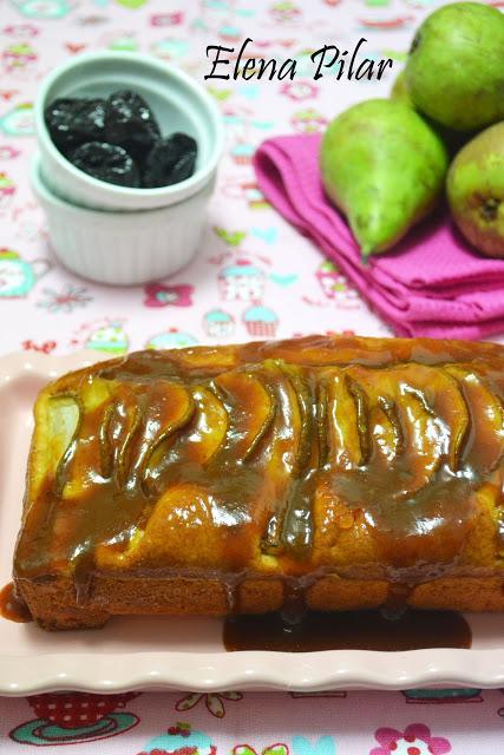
true width of the green pear seen at x=383, y=170 (cm) = 6.1
grip width for the white ceramic ramekin seen at x=165, y=106 (cm) = 9.2
the dried prune pile actual length (cm) = 7.5
length of the caramel sauce seen at x=348, y=632 (cm) = 9.5
nearest to cam (the caramel sauce seen at x=348, y=632|the green pear seen at x=383, y=170) = caramel sauce
